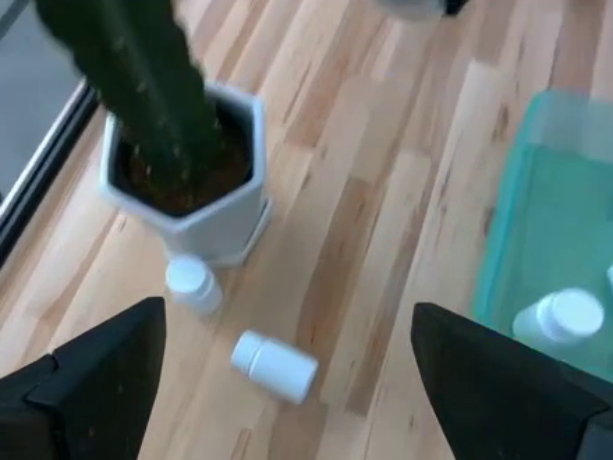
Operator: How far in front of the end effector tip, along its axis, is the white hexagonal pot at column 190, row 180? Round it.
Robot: 25 centimeters
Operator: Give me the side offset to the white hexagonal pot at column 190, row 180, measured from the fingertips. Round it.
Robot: 6 centimeters left
